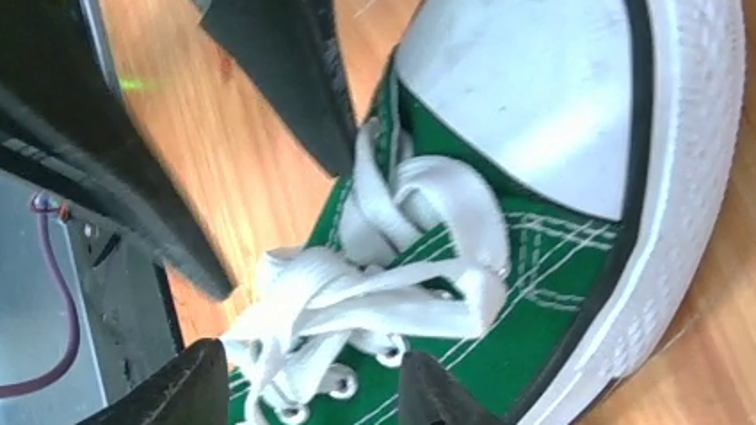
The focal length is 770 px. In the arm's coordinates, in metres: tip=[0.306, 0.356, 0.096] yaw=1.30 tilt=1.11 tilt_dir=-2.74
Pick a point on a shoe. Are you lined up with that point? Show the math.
Shoe: pixel (497, 256)
Going straight down, the gripper lands at: (472, 329)
Gap right in the image ≈ 0.013 m
Gap up in the image ≈ 0.018 m
Image right, in the arm's axes = (cos(yaw), sin(yaw)) = (cos(1.30), sin(1.30)) = (0.267, 0.964)
Image up, in the arm's axes = (-sin(yaw), cos(yaw)) = (-0.964, 0.267)
Move = gap right * image right + gap up * image up = 0.013 * (0.267, 0.964) + 0.018 * (-0.964, 0.267) = (-0.014, 0.017) m
Target = tip + move = (0.306, 0.356) + (-0.014, 0.017) = (0.292, 0.373) m
Length of the move = sqrt((-0.014)^2 + 0.017^2) = 0.022 m
Lined up (within 0.02 m)? 0.022 >= 0.02, so no
